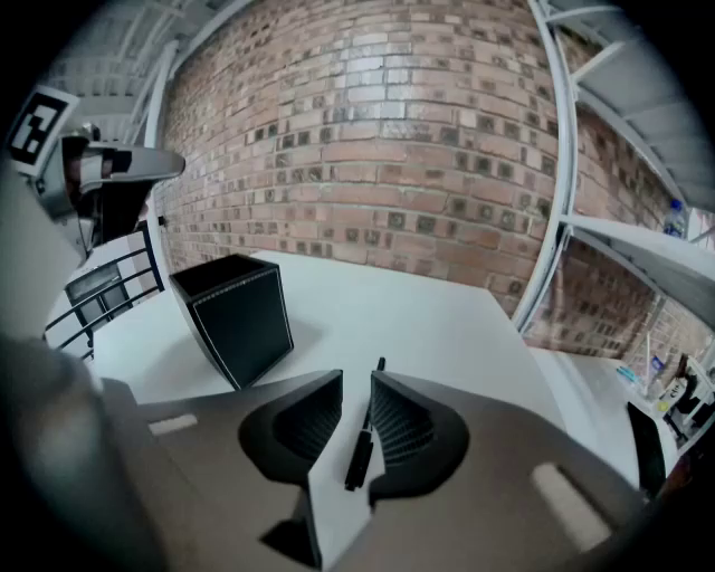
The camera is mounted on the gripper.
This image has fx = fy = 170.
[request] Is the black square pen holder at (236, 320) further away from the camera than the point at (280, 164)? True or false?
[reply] false
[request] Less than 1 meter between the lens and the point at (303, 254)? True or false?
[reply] true
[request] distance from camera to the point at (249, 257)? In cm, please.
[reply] 16.7
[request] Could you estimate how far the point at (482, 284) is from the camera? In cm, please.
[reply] 43.1
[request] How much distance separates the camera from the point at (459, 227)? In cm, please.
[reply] 39.6
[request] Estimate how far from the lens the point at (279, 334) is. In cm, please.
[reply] 17.3
